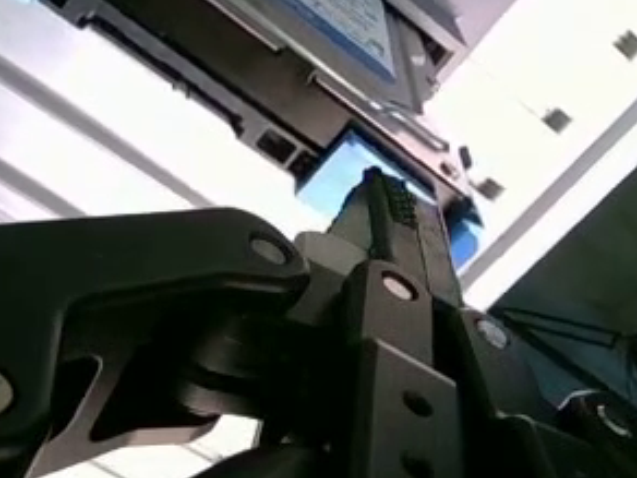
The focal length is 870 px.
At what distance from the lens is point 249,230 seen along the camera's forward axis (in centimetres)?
12.0

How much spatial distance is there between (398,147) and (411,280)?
0.07 meters

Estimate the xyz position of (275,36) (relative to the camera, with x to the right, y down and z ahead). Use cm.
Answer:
(-0.9, -4.2, 18.3)

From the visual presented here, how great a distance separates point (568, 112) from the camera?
1.161 ft

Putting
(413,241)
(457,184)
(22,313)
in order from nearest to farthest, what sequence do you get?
(22,313) → (413,241) → (457,184)

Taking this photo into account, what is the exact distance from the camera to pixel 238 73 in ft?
0.61

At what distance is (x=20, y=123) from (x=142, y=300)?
27.9cm

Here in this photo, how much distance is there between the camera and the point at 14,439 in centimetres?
7.4

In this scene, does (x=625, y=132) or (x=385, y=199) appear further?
(x=625, y=132)

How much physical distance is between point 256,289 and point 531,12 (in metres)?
0.26

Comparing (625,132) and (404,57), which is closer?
(404,57)

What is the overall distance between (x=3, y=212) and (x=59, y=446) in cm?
29.8

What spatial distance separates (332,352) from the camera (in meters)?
0.11

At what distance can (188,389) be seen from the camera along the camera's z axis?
0.11 m

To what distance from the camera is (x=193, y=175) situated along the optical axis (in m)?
0.37

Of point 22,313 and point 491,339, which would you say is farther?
point 491,339

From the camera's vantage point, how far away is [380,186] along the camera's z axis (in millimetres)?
164

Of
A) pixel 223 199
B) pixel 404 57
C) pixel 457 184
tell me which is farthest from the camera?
pixel 223 199

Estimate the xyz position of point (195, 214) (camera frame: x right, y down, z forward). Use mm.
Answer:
(-17, -3, 118)

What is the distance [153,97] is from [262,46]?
177 millimetres

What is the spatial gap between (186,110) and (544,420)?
26.3 centimetres

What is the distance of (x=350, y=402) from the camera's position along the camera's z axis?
9.5 cm

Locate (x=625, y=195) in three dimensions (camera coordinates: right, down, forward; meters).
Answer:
(0.457, -0.064, 1.288)
